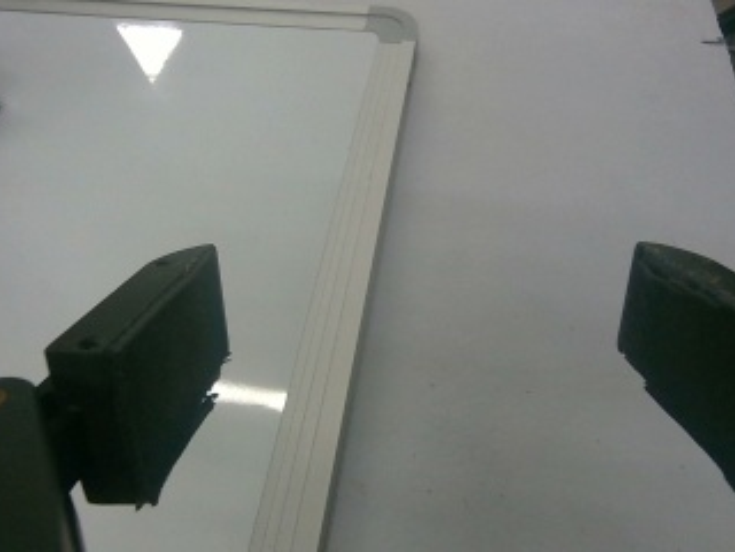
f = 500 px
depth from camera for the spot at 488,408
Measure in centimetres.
14.5 centimetres
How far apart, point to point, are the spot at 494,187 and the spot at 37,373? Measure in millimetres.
164 millimetres
